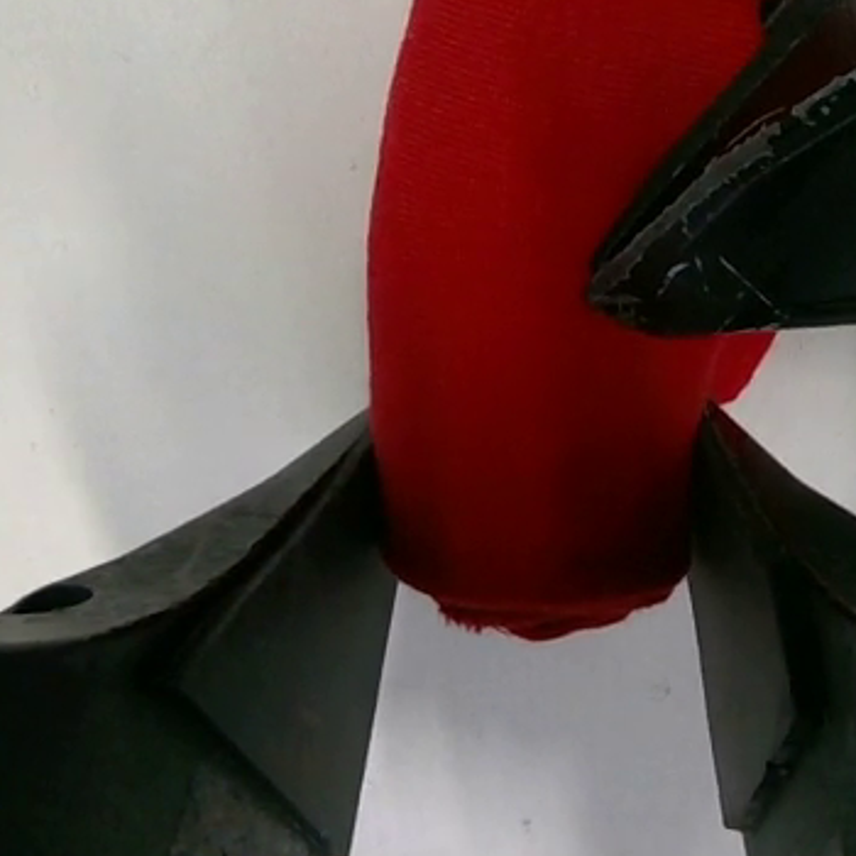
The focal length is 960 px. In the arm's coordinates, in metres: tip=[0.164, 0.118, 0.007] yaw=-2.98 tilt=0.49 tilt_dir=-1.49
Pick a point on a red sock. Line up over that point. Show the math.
Red sock: at (585, 18)
Going straight down, the gripper lands at: (540, 415)
Offset right in the picture ≈ 0.007 m
Offset up in the picture ≈ 0.061 m
Picture right, in the arm's axes = (cos(yaw), sin(yaw)) = (cos(-2.98), sin(-2.98)) = (-0.987, -0.161)
Picture up, in the arm's axes = (-sin(yaw), cos(yaw)) = (0.161, -0.987)
Move = offset right × picture right + offset up × picture up = 0.007 × (-0.987, -0.161) + 0.061 × (0.161, -0.987) = (0.003, -0.061) m
Target = tip + move = (0.164, 0.118) + (0.003, -0.061) = (0.167, 0.057) m
Length of the move = √(0.003² + (-0.061)²) = 0.061 m
Lined up before the move (within 0.02 m)? 0.061 ≥ 0.02, so no
